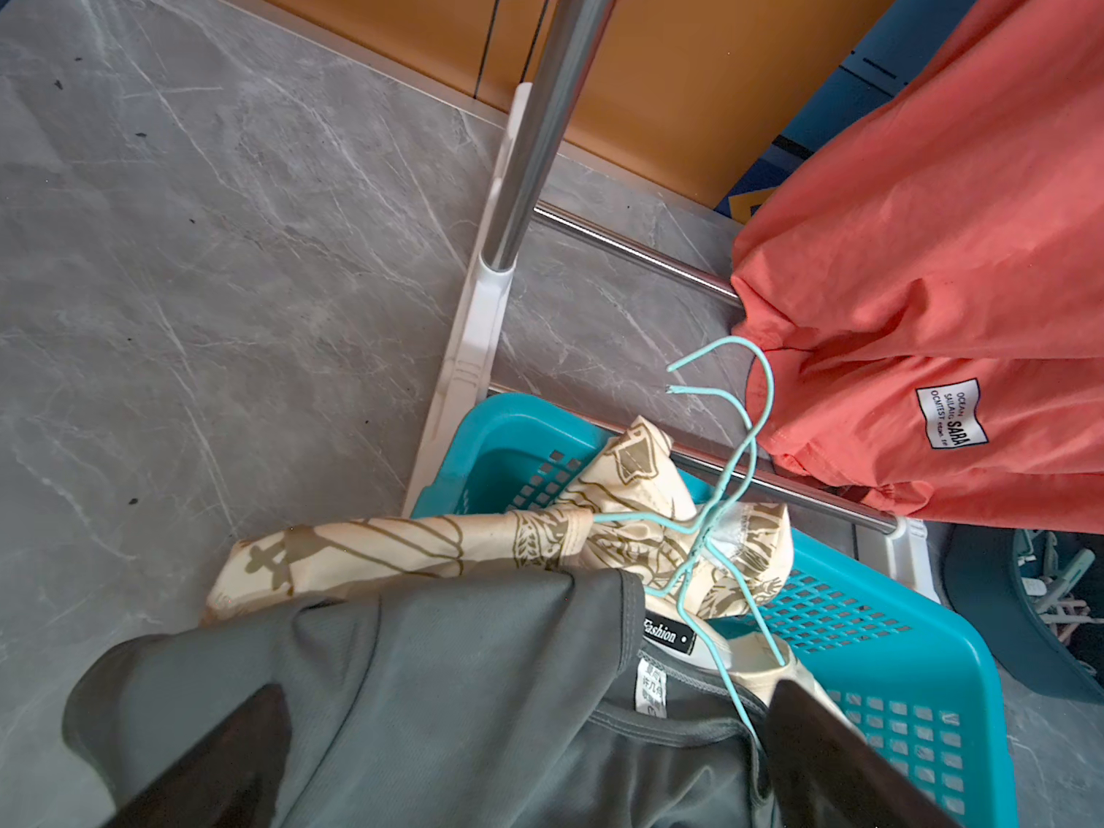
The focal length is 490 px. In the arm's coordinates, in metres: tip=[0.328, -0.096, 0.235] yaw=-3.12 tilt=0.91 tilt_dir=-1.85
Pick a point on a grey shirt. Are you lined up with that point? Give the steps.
Grey shirt: at (453, 721)
Where the gripper would land if it went straight down: (439, 678)
Offset right in the image ≈ 0.008 m
Offset up in the image ≈ -0.014 m
Image right, in the arm's axes = (cos(yaw), sin(yaw)) = (cos(-3.12), sin(-3.12)) = (-1.000, -0.022)
Image up, in the arm's axes = (-sin(yaw), cos(yaw)) = (0.022, -1.000)
Move = offset right × image right + offset up × image up = 0.008 × (-1.000, -0.022) + (-0.014) × (0.022, -1.000) = (-0.008, 0.014) m
New position = tip + move = (0.328, -0.096) + (-0.008, 0.014) = (0.320, -0.082) m
Length of the move = √((-0.008)² + 0.014²) = 0.016 m
Lined up (within 0.02 m)? 0.016 < 0.02, so yes
